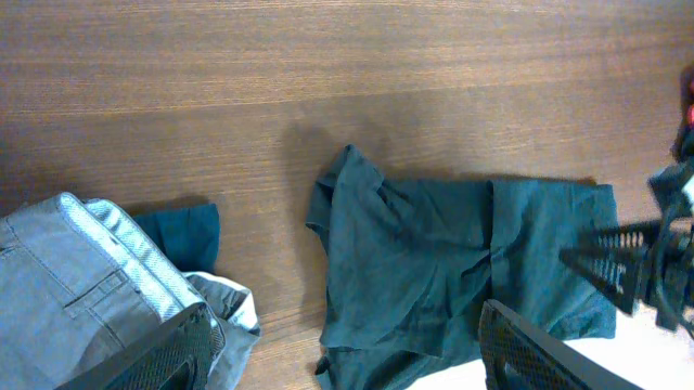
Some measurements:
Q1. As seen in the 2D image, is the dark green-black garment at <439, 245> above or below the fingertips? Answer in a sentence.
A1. In the 2D image, the dark green-black garment at <439, 245> is above the fingertips.

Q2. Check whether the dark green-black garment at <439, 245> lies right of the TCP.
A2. Yep.

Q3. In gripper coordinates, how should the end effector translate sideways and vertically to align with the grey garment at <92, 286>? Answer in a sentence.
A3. The alignment correction needed for the grey garment at <92, 286> in the tool frame is 20.5 centimetres left and 11.7 centimetres down.

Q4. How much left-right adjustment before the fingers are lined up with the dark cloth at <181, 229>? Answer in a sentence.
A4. With respect to the gripper tips, the lateral displacement of the dark cloth at <181, 229> is 17.1 centimetres left.

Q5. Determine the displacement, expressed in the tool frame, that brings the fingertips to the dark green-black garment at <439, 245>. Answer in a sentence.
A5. Measured from the fingertips in the tool frame, the dark green-black garment at <439, 245> lies 11.4 centimetres right, 17.6 centimetres down and 29.5 centimetres forward.

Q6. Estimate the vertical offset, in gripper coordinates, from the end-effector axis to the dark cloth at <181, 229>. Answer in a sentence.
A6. The up/down offset of the dark cloth at <181, 229> from the tool axis, in the gripper frame, is 11.8 centimetres down.

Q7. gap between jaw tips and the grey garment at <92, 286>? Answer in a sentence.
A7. The gap between the jaw tips and the grey garment at <92, 286> is about 27.9 centimetres.

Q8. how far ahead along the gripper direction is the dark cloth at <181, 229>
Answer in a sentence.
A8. To be level with the dark cloth at <181, 229>, the gripper must still advance 23.8 centimetres.

